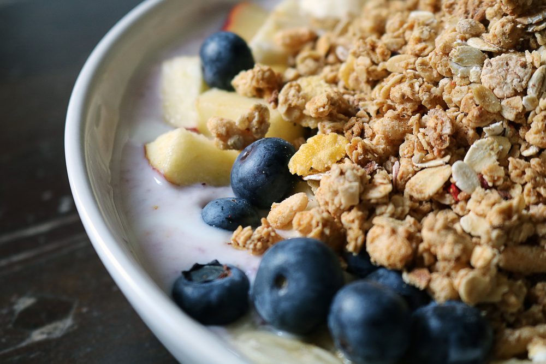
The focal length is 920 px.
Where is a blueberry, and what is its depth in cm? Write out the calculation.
Position in the image: (296, 285)
Opposite edges: (277, 327), (317, 240)
Span in pixels = sqrt((317 - 277)^2 + (327 - 240)^2) = 96 px
Physical span: about 1.6 cm
Depth = focal length * physical span / span in pixels = 920 * 1.6 / 96 = 15.3 cm
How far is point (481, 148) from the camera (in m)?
0.168
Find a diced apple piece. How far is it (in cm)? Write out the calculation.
Position in the image: (238, 108)
Opposite edges: (197, 100), (302, 130)
Span in pixels = sqrt((302 - 197)^2 + (130 - 100)^2) = 109 px
Physical span: about 2.4 cm
Depth = focal length * physical span / span in pixels = 920 * 2.4 / 109 = 20.3 cm
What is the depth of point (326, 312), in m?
0.154
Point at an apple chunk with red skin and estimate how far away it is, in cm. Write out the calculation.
Position in the image: (189, 158)
Opposite edges: (144, 147), (231, 168)
Span in pixels = sqrt((231 - 144)^2 + (168 - 147)^2) = 89 px
Physical span: about 1.8 cm
Depth = focal length * physical span / span in pixels = 920 * 1.8 / 89 = 18.6 cm
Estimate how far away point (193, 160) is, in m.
0.187
